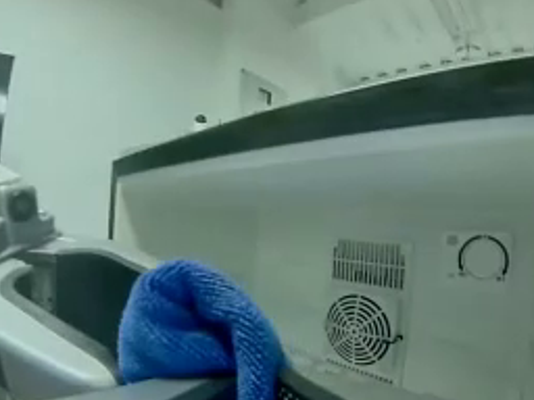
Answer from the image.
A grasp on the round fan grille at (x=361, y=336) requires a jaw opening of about 81mm.
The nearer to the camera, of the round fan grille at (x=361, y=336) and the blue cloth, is the blue cloth.
